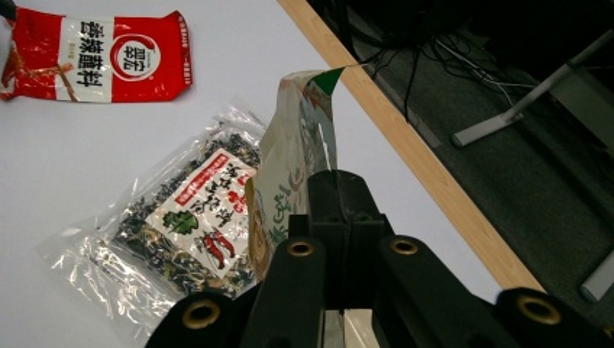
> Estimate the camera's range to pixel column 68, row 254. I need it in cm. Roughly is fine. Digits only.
31
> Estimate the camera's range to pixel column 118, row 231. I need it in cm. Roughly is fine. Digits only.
31
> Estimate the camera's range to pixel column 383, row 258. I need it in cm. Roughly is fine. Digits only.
7
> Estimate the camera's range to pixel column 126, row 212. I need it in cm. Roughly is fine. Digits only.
32
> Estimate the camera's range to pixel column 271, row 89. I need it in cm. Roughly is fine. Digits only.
47
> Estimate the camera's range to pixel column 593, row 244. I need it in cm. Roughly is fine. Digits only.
139
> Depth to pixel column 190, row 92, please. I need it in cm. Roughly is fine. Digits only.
43
